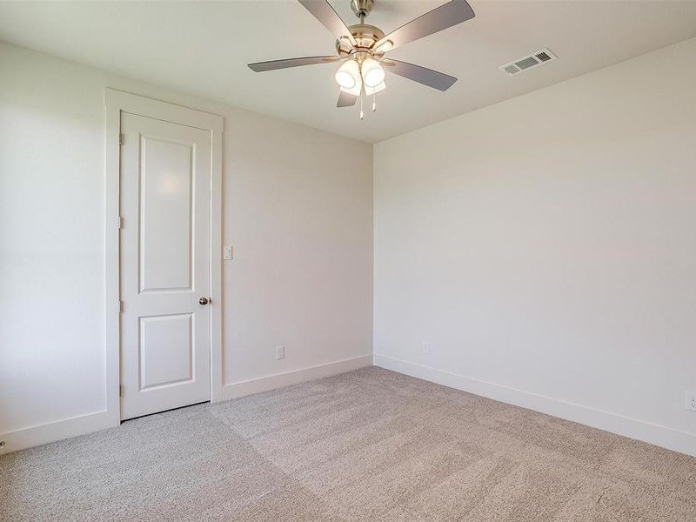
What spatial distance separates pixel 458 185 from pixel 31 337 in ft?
12.0

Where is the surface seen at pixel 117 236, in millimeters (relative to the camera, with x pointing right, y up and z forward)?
(-1743, 189, 2906)

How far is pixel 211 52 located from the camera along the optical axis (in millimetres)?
2596

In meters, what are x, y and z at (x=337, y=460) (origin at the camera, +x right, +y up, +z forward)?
(-0.07, -1.25, 2.38)

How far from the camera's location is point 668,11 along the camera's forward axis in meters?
2.13

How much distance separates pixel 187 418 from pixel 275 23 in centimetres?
290

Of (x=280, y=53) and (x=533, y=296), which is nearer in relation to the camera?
(x=280, y=53)

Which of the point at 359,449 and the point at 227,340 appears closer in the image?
the point at 359,449

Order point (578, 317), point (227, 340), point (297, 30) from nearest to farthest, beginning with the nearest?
point (297, 30) → point (578, 317) → point (227, 340)

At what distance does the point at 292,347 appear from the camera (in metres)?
3.92

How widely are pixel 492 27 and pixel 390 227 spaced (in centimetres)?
245

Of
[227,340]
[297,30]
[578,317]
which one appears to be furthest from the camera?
[227,340]

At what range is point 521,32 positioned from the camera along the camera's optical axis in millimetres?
2325

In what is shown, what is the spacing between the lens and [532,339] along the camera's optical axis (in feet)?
10.5

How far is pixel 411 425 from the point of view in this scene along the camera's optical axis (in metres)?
2.88

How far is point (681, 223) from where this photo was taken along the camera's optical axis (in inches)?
96.5

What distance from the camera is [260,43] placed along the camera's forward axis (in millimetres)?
2467

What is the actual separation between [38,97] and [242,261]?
72.8 inches

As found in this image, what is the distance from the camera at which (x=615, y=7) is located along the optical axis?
6.88 feet

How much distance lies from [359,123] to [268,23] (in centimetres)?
179

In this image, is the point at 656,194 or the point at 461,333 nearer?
the point at 656,194

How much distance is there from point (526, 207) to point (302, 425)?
2571 millimetres

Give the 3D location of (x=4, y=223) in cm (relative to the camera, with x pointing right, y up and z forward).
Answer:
(-223, 25, 251)
